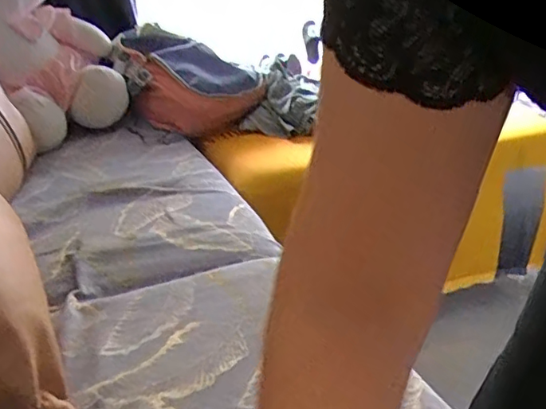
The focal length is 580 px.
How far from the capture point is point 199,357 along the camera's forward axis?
2.181 feet

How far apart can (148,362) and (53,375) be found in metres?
0.104

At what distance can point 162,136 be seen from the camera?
1257 mm

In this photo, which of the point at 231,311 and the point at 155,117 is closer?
the point at 231,311

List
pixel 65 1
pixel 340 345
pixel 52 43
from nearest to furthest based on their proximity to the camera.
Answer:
pixel 340 345, pixel 52 43, pixel 65 1

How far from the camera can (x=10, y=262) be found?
2.044 ft

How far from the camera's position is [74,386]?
62.3 cm

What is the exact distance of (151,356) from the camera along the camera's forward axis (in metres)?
0.669

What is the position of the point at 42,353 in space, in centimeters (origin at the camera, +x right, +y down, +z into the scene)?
(-23.5, 15.2, 58.9)

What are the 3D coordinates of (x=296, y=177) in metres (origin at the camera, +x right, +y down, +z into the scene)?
(0.049, -0.057, 1.233)

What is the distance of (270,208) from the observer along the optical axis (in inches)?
45.95

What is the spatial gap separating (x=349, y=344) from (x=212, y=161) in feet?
3.154

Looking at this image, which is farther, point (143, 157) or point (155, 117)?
point (155, 117)

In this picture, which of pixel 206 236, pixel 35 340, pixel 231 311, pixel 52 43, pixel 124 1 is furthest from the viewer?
pixel 124 1

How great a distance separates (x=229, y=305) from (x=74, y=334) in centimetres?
19.2

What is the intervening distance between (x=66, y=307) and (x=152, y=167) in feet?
1.445

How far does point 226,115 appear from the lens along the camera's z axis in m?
1.333

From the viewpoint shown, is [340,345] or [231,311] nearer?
[340,345]

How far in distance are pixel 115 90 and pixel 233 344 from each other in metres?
0.750

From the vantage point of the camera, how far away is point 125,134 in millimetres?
1231

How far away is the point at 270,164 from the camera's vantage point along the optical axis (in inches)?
48.37

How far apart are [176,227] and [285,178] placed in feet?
1.139

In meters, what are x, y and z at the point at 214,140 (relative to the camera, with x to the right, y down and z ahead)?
(-0.133, -0.144, 1.301)
